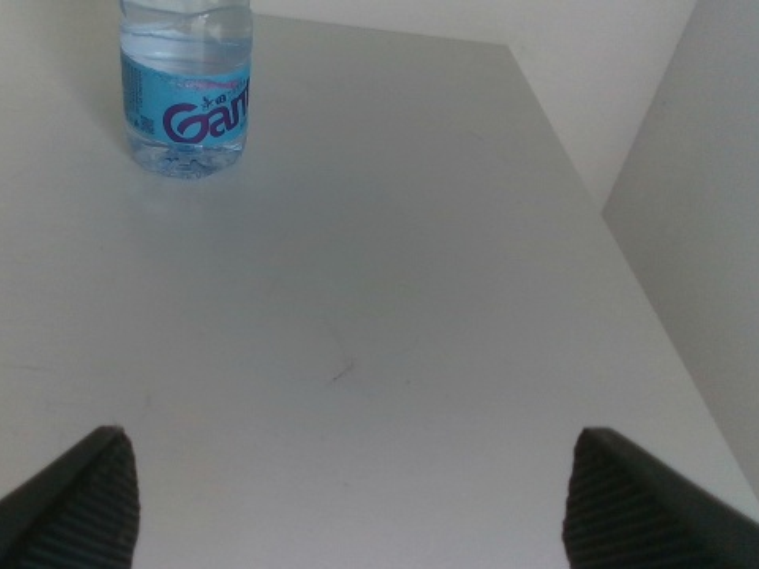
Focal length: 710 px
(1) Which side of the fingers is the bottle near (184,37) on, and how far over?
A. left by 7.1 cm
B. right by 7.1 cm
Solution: A
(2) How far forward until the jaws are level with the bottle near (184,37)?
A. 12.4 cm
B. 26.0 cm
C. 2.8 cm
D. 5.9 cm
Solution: B
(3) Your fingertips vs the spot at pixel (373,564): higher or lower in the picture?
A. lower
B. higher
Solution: B
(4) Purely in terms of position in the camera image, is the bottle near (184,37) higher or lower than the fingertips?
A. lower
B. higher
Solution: B
